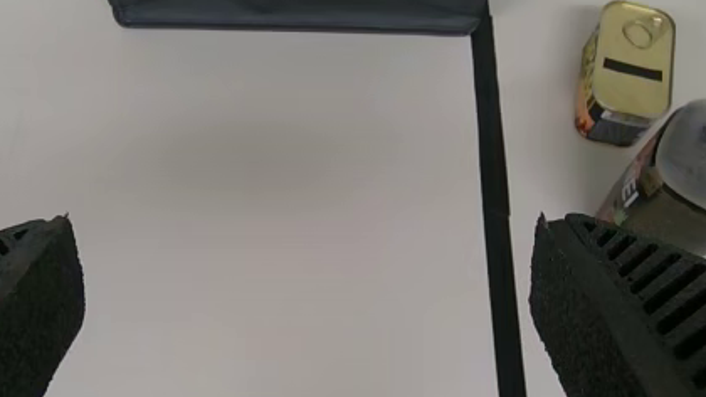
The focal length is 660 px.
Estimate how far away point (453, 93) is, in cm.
52.1
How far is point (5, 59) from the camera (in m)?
0.53
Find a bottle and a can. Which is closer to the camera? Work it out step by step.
Bottle: at (701, 180), depth ≈ 34.5 cm
Can: at (627, 58), depth ≈ 48.0 cm
Compare the depths: 34.5 < 48.0
Answer: bottle
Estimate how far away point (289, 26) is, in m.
0.54
